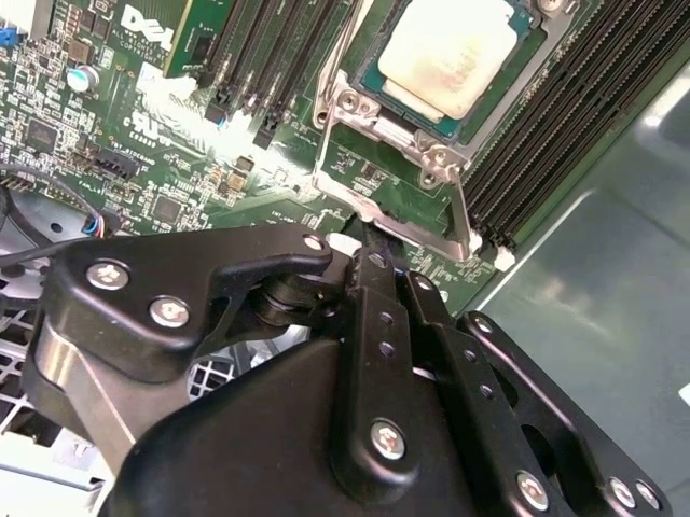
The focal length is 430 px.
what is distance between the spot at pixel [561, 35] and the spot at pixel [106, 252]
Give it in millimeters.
178
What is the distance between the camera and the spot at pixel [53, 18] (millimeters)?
159
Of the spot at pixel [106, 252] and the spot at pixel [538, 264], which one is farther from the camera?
spot at pixel [538, 264]
